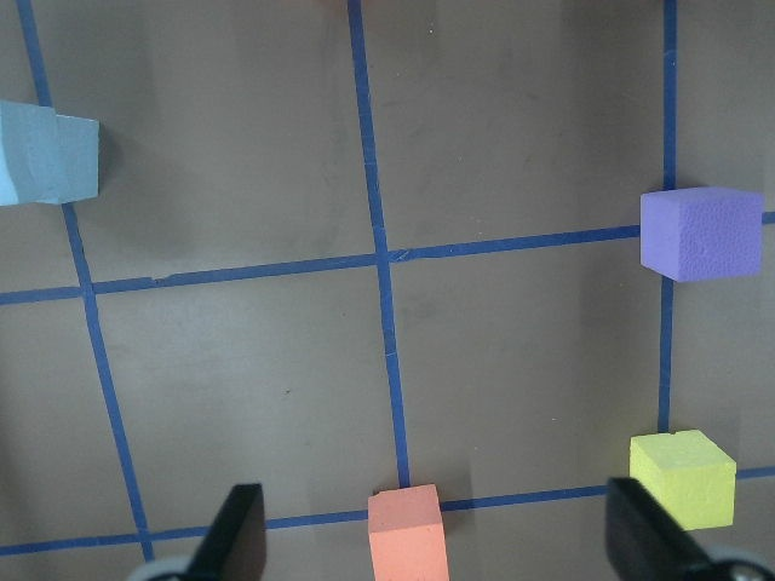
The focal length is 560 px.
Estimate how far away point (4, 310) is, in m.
0.47
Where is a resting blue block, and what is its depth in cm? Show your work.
Pixel: (50, 150)
Edges: (49, 108), (49, 202)
Span in pixels = 202 - 108 = 94 px
Real span ≈ 6.3 cm
Distance from the camera = focal length × real span / span in pixels = 560 × 6.3 / 94 = 37.5 cm
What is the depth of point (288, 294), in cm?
46.8
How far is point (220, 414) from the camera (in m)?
0.49
